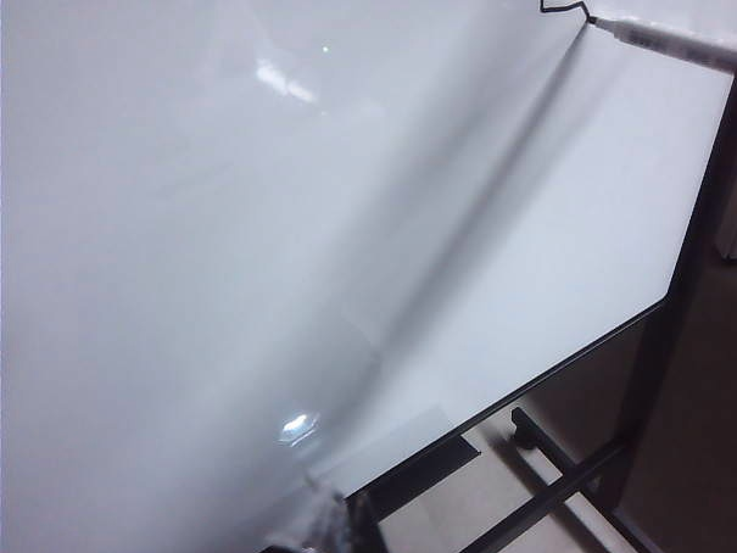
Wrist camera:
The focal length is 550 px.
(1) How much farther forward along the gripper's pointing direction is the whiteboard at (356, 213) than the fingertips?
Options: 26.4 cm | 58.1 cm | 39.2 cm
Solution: 26.4 cm
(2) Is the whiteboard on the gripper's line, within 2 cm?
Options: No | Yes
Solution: No
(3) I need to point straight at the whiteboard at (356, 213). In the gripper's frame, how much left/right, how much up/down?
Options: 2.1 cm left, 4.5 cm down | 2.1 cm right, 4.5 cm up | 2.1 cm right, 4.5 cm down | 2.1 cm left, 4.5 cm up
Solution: 2.1 cm left, 4.5 cm down
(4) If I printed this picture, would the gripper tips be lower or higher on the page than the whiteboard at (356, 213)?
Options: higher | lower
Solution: lower
